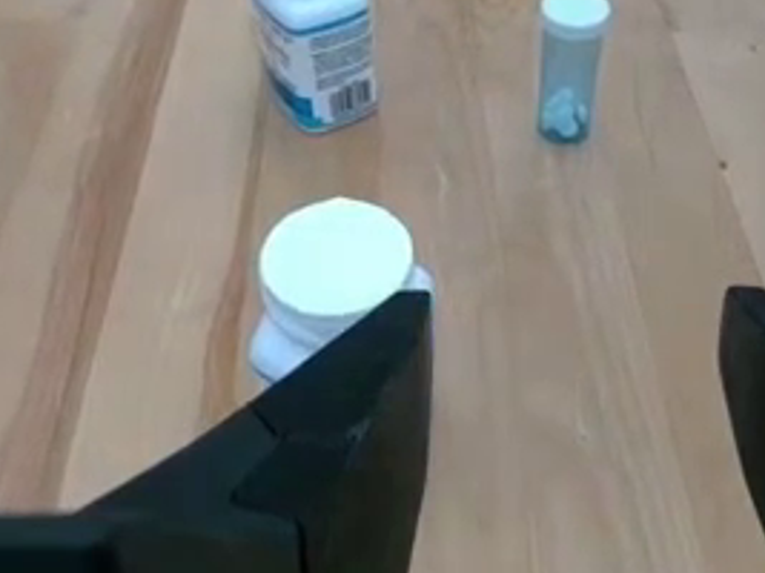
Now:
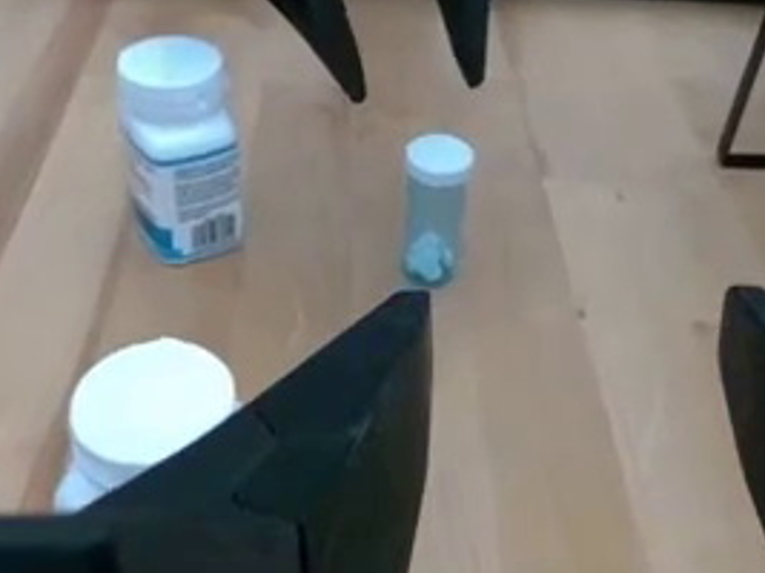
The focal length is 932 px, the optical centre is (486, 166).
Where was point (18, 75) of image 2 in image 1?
out of view
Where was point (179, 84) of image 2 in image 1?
out of view
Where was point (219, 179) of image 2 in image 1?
[352, 45]
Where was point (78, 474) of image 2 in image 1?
[271, 327]
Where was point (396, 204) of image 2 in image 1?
[530, 62]
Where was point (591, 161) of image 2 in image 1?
[719, 11]
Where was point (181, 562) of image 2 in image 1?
on the gripper
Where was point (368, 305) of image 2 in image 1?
[507, 164]
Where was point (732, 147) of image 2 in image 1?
out of view
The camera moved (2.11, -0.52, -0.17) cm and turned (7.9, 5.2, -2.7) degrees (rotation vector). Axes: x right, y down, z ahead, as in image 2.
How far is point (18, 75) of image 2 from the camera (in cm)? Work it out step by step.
Same point in image 1: out of view, so can't triangulate
Estimated depth: about 48.1 cm
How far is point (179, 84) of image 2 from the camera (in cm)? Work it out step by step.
Same point in image 1: out of view, so can't triangulate
Estimated depth: about 34.2 cm
